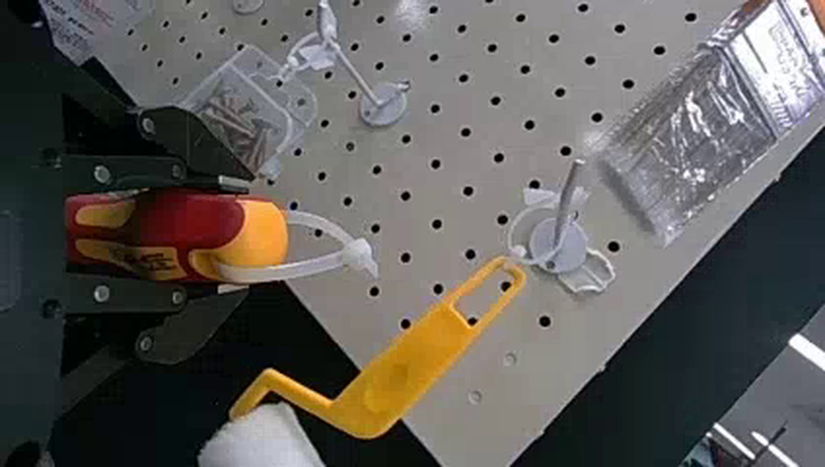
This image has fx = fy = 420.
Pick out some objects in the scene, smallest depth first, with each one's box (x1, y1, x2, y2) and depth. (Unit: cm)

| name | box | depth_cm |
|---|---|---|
| clear plastic bag | [597, 2, 825, 245] | 15.3 |
| clear plastic box | [179, 47, 317, 179] | 21.2 |
| metal pegboard hook | [508, 160, 615, 294] | 22.4 |
| metal pegboard hook | [280, 0, 411, 126] | 29.5 |

